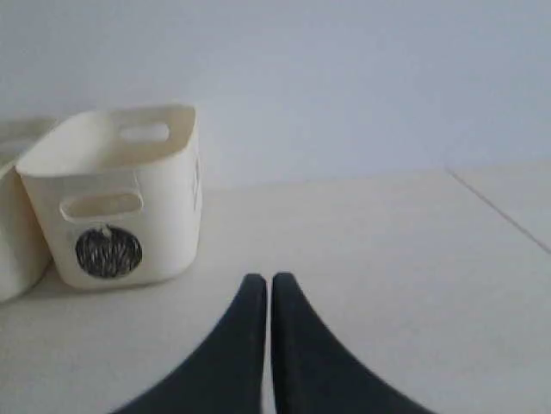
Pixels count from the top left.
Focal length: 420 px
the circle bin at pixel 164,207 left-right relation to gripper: Left.
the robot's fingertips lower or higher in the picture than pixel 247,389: Higher.
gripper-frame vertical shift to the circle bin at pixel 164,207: Down: 10.2 centimeters.
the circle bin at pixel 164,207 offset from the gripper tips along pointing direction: 31.1 centimeters.
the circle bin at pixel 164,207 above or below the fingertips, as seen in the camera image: Above.
